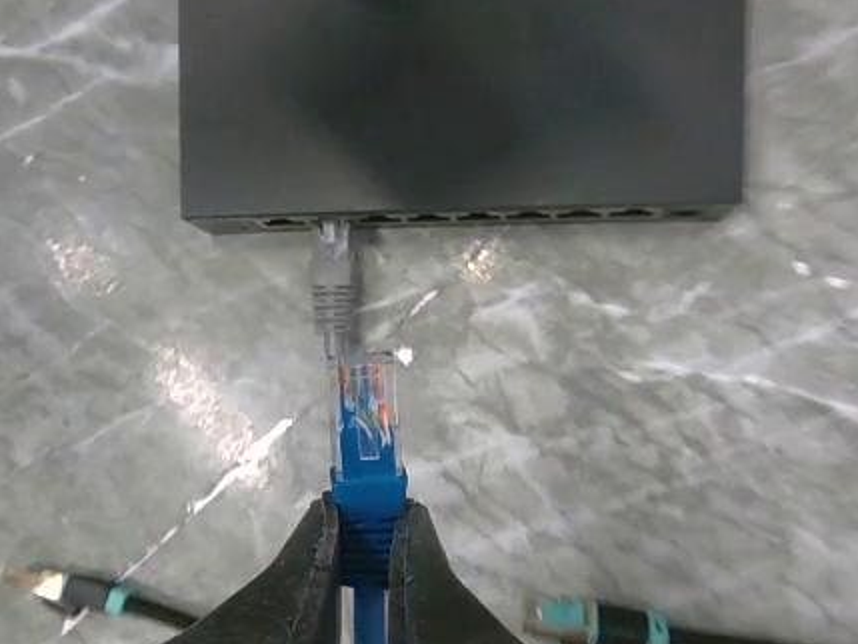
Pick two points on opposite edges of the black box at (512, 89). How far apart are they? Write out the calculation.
Physical size: about 15.6 cm
Endpoints: (181, 89), (743, 89)
Size in pixels = 743 - 181 = 562 px
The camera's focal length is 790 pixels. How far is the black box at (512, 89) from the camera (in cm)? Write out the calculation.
Distance = focal length * physical size / size in pixels = 790 * 15.6 / 562 = 21.9 cm
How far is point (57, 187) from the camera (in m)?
0.26
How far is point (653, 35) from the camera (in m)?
0.21
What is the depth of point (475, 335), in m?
0.24
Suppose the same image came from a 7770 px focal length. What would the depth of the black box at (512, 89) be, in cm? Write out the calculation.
Distance = focal length * physical size / size in pixels = 7770 * 15.6 / 562 = 215.7 cm
